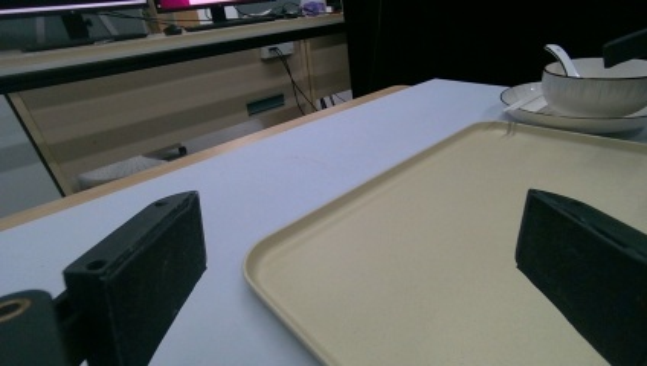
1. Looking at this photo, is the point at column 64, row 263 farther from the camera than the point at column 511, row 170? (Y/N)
N
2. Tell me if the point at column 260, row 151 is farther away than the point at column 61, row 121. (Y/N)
N
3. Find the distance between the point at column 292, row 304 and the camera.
21 centimeters
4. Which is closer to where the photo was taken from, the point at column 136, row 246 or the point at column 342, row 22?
the point at column 136, row 246
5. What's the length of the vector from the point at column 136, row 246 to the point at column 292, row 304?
16 centimeters
